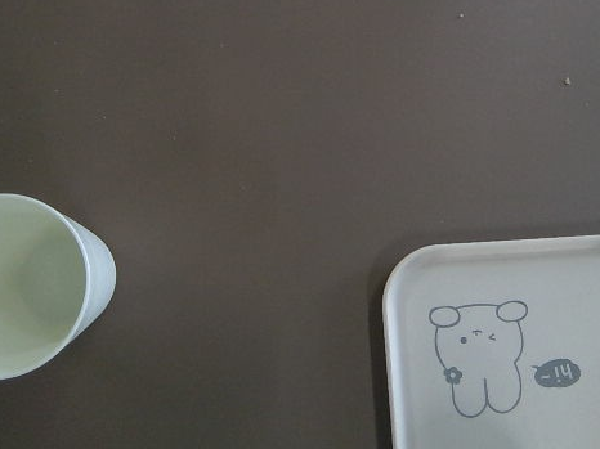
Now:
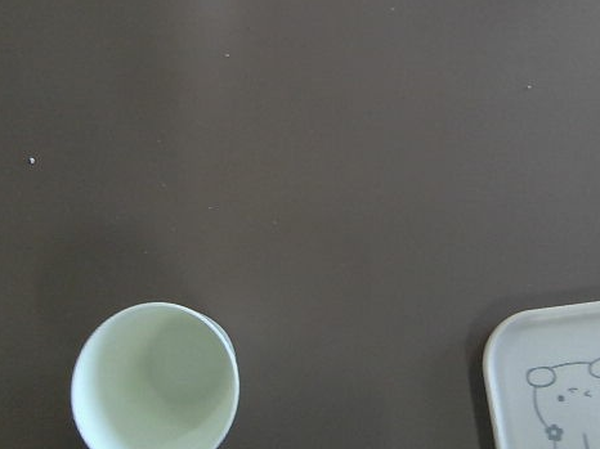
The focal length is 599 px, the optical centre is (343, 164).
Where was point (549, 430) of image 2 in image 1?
[447, 372]
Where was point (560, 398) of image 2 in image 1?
[463, 340]
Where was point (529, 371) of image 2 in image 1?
[433, 310]
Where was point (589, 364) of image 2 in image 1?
[496, 307]
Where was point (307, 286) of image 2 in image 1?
[201, 204]
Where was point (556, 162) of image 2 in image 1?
[482, 95]
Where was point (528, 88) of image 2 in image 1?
[459, 15]
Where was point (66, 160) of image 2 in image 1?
out of view
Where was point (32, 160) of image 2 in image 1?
out of view
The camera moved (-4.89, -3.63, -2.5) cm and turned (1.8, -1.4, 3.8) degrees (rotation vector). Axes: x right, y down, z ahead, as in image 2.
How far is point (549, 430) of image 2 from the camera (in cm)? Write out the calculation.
Match in image 1: (447, 372)
Lens distortion: small
Corrected for the turn = (447, 372) rotated by (-1.8, 1.4, -3.8) degrees = (478, 386)
Disparity in x = 478 − 549 = -71 px
Pixels from centre = 478 − 343 = 135 px
Depth = (focal length × move right − pixels from centre × move ahead) ÷ disparity = (599 × (-4.89) − 135 × (-2.5)) ÷ (-71) = (-2929.11 − (-337.5)) ÷ (-71) = -2591.61 ÷ (-71) = 36.5 cm
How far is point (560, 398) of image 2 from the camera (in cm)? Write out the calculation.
Match in image 1: (463, 340)
Lens distortion: small
Corrected for the turn = (463, 340) rotated by (-1.8, 1.4, -3.8) degrees = (492, 353)
Disparity in x = 492 − 560 = -68 px
Pixels from centre = 492 − 343 = 149 px
Depth = (focal length × move right − pixels from centre × move ahead) ÷ disparity = (599 × (-4.89) − 149 × (-2.5)) ÷ (-68) = (-2929.11 − (-372.5)) ÷ (-68) = -2556.61 ÷ (-68) = 37.6 cm
